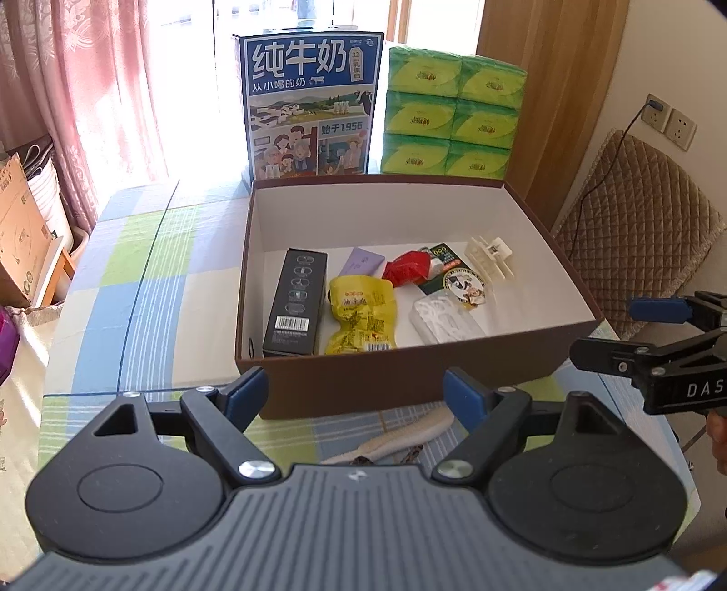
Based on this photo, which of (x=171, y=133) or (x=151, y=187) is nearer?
(x=151, y=187)

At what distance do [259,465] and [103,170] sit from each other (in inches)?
66.00

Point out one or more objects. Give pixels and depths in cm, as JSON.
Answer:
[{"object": "white clip", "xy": [491, 254], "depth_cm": 43.6}, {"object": "pale comb", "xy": [400, 438], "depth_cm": 29.2}, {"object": "yellow snack packet", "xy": [361, 320], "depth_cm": 37.2}, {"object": "black carton", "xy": [296, 302], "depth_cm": 30.8}, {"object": "brown box", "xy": [409, 382], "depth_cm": 28.0}, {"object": "red packet", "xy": [406, 268], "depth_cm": 41.5}]

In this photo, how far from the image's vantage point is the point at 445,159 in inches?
23.99

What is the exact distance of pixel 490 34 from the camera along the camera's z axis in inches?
19.78

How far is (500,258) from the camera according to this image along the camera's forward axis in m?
0.435

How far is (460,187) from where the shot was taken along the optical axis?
0.426 meters

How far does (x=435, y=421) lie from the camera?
30.5 cm

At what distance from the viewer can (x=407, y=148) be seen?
595mm

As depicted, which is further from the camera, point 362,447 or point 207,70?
point 207,70

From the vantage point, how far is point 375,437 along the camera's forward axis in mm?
299

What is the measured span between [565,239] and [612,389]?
0.684m

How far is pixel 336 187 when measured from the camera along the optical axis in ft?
1.326

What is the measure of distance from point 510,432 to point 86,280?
560 mm

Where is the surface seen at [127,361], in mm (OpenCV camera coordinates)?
(-272, 85, 329)

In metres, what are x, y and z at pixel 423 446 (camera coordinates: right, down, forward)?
(0.064, 0.150, 0.295)

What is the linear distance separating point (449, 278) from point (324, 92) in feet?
1.110

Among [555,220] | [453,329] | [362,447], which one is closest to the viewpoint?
[362,447]
